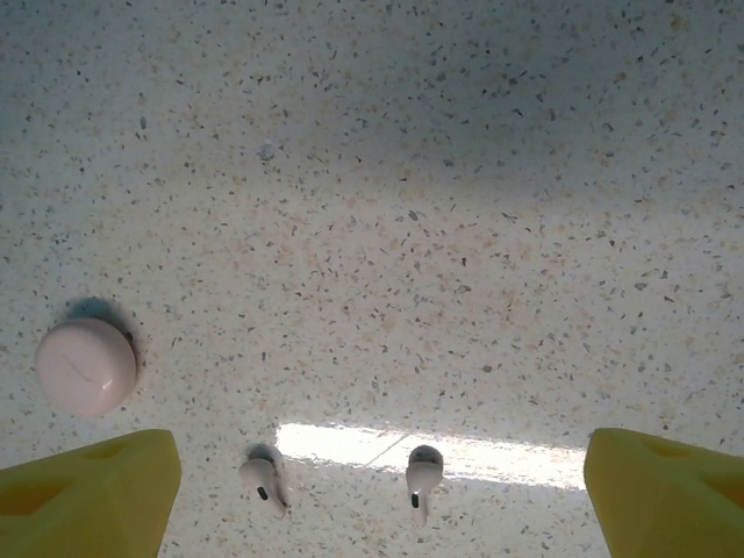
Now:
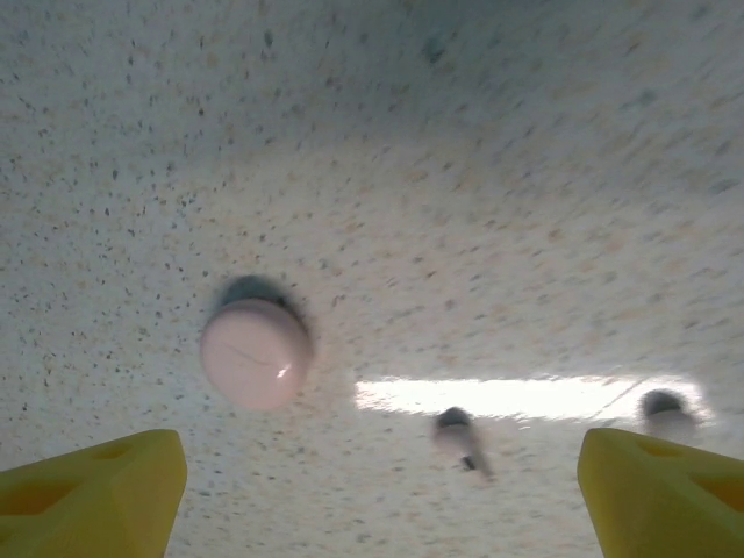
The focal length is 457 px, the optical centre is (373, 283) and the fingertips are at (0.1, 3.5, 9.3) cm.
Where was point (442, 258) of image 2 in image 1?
[260, 317]
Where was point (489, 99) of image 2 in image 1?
[303, 198]
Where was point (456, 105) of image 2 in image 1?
[279, 198]
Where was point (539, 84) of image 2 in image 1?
[340, 193]
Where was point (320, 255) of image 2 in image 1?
[165, 301]
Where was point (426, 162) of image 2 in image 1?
[254, 238]
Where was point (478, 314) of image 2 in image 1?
[285, 366]
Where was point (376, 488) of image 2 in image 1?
[192, 513]
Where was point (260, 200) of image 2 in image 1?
[122, 249]
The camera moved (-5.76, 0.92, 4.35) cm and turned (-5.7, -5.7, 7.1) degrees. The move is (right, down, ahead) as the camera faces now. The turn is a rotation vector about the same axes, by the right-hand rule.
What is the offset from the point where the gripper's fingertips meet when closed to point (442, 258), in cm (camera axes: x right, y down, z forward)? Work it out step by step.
Match in image 1: (260, 317)
Lens distortion: small
With the camera's turn undone = (260, 317) rotated by (5.7, 5.7, -7.1) degrees = (310, 282)
Shift in x = 310 − 442 = -132 px
Pixels from centre = 310 − 373 = -63 px
Depth = (focal length × move right − pixels from centre × move ahead) / shift = (457 × (-5.76) − (-63) × 4.35) / (-132) = (-2632.32 − (-274.05)) / (-132) = -2358.27 / (-132) = 17.9 cm
Right of the camera = (x − centre x) × depth / focal length = (442 − 373) × 17.9 / 457 = 2.7 cm
Down from the camera = (y − centre y) × depth / focal length = (258 − 283) × 17.9 / 457 = -1.0 cm
From the fingertips = (right, down, depth) − fingertips = (2.7, -1.0, 17.9) − (0.1, 3.5, 9.3) = (2.6, -4.5, 8.6) cm
Would closing now pinch that exact spot? no
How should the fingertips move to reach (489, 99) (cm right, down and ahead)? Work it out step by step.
Match in image 1: (303, 198)
Lens distortion: small
With the camera's turn undone = (303, 198) rotated by (5.7, 5.7, -7.1) degrees = (335, 158)
Shift in x = 335 − 489 = -154 px
Pixels from centre = 335 − 373 = -38 px
Depth = (focal length × move right − pixels from centre × move ahead) / shift = (457 × (-5.76) − (-38) × 4.35) / (-154) = (-2632.32 − (-165.3)) / (-154) = -2467.02 / (-154) = 16.0 cm
Right of the camera = (x − centre x) × depth / focal length = (489 − 373) × 16.0 / 457 = 4.1 cm
Down from the camera = (y − centre y) × depth / focal length = (99 − 283) × 16.0 / 457 = -6.4 cm
From the fingertips = (right, down, depth) − fingertips = (4.1, -6.4, 16.0) − (0.1, 3.5, 9.3) = (4.0, -9.9, 6.7) cm
Would closing now pinch that exact spot? no
